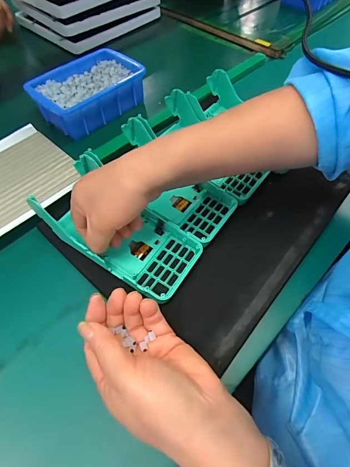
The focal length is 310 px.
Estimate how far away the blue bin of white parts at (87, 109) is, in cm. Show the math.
Endpoints: (43, 116), (143, 66)
Real span ~ 16.4 cm
Span in pixels = sqrt((143 - 43)**2 + (116 - 66)**2) = 112 px
Distance from the camera = focal length * real span / span in pixels = 310 * 16.4 / 112 = 45.4 cm
